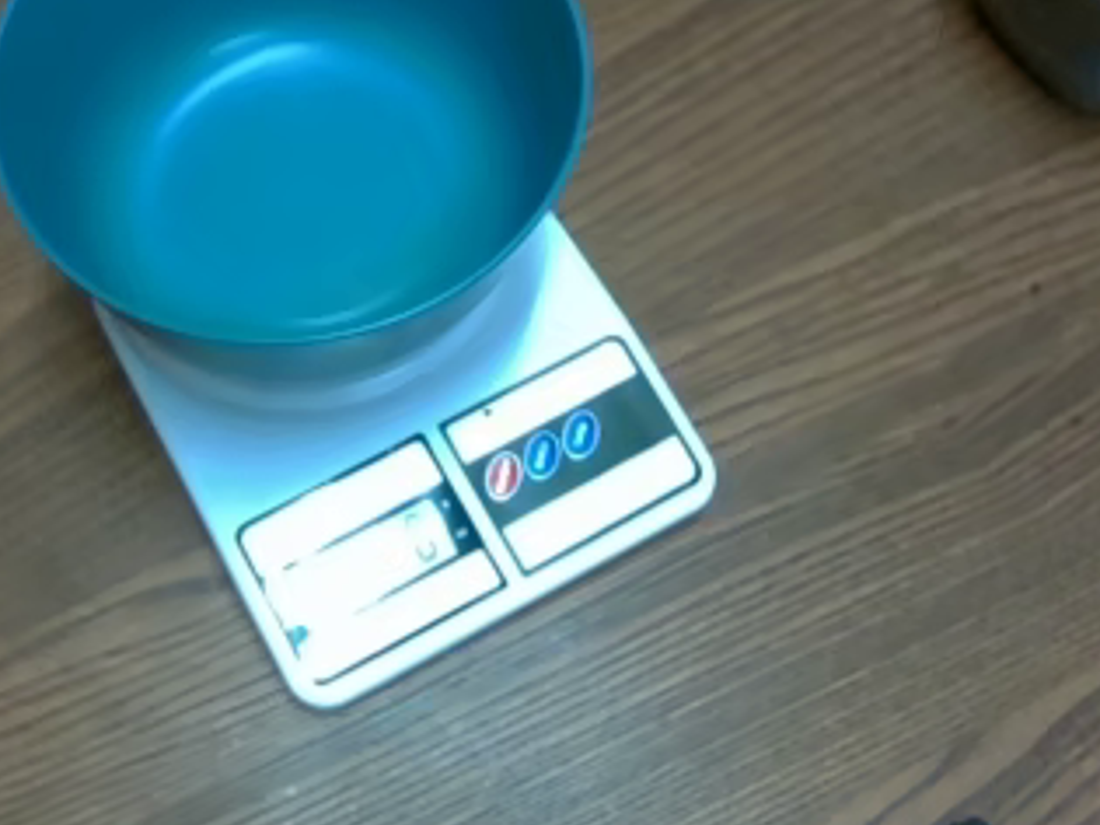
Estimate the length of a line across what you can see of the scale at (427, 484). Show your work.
True span ≈ 15.3 cm
Opposite edges: (203, 517), (616, 304)
Span in pixels = √((616 − 203)² + (517 − 304)²) = 465 px
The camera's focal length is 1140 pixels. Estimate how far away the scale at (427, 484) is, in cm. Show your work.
Depth = focal length × true span / span in pixels = 1140 × 15.3 / 465 = 37.5 cm
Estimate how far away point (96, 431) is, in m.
0.39
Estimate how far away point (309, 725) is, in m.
0.36
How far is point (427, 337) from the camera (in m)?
0.34
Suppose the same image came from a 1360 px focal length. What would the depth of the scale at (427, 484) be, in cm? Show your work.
Depth = focal length × true span / span in pixels = 1360 × 15.3 / 465 = 44.7 cm
